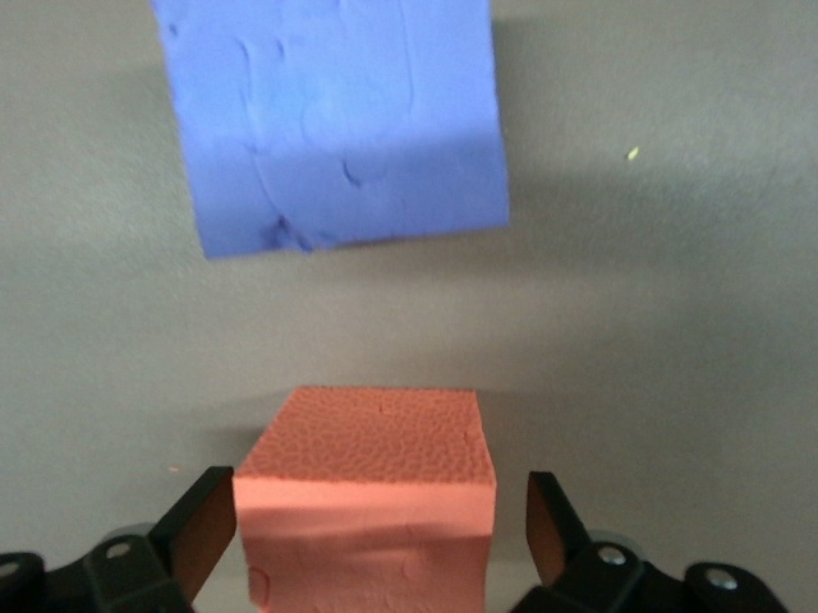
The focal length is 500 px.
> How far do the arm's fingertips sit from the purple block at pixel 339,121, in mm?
around 122 mm
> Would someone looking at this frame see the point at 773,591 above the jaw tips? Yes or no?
no
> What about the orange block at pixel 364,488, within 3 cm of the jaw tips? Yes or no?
no
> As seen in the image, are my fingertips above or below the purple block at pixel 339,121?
below
